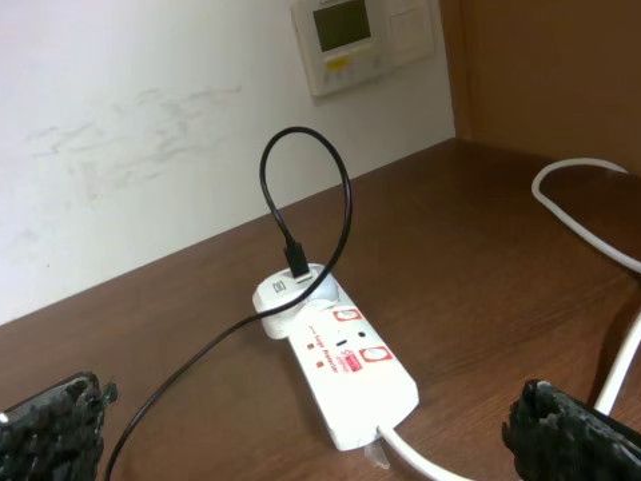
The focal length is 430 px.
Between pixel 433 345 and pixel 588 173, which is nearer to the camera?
pixel 433 345

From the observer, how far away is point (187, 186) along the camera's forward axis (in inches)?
23.37

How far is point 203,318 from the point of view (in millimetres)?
457

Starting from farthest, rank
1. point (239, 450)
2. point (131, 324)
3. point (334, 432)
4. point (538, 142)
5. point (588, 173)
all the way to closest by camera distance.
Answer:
point (538, 142)
point (588, 173)
point (131, 324)
point (239, 450)
point (334, 432)

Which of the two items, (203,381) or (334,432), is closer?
(334,432)

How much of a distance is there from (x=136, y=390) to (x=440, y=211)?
387mm

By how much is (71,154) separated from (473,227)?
486 millimetres

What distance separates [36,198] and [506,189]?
0.584 metres

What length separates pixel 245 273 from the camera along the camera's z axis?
51.9 cm

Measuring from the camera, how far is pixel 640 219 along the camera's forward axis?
42.6 cm

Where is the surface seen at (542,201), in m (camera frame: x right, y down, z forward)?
(0.253, -0.045, 0.496)

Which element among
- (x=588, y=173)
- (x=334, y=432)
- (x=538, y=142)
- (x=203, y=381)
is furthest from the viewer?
(x=538, y=142)

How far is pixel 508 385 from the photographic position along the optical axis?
0.974 ft

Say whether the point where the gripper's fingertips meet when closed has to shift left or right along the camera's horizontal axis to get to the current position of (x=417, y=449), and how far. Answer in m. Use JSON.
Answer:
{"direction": "right", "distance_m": 0.062}

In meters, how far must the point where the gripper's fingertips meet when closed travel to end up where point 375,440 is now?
0.212

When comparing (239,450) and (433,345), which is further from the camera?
(433,345)

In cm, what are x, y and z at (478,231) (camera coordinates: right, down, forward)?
(17.4, -1.0, 48.0)

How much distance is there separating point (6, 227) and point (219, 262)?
0.856 ft

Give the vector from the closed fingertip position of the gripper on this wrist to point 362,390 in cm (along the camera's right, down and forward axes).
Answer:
(3.0, 6.6, 19.6)

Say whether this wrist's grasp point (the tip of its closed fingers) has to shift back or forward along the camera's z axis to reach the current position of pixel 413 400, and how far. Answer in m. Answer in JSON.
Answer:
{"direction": "forward", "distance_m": 0.195}

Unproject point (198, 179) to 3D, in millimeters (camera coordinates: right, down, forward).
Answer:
(-169, -84, 597)

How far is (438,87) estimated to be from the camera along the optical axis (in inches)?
28.00

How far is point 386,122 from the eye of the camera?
0.691m

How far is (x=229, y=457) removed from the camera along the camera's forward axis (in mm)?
298

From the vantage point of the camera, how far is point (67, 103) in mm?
502

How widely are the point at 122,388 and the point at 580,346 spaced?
14.92 inches

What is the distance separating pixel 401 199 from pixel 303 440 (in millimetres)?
374
